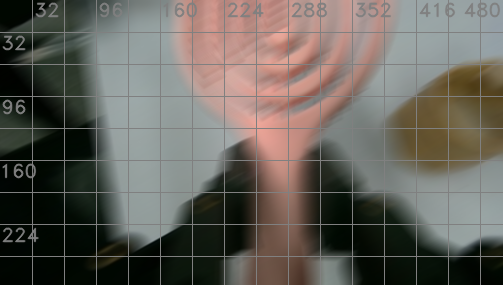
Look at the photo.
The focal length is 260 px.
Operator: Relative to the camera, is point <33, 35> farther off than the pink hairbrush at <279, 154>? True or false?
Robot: True.
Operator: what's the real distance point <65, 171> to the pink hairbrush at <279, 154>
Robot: Close to 0.389m.
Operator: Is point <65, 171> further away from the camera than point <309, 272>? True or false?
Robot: True.
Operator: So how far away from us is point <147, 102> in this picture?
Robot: Somewhere near 0.270m.
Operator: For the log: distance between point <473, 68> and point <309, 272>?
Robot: About 0.201m apart.
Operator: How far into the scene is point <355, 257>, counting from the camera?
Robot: About 0.069m from the camera.
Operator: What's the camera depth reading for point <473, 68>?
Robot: The camera is 0.186m from point <473, 68>.
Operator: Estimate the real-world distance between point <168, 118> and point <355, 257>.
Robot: Estimated: 0.232m.
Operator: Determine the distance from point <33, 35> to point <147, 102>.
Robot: I get 1.233m.
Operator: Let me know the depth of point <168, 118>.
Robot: About 0.263m from the camera.
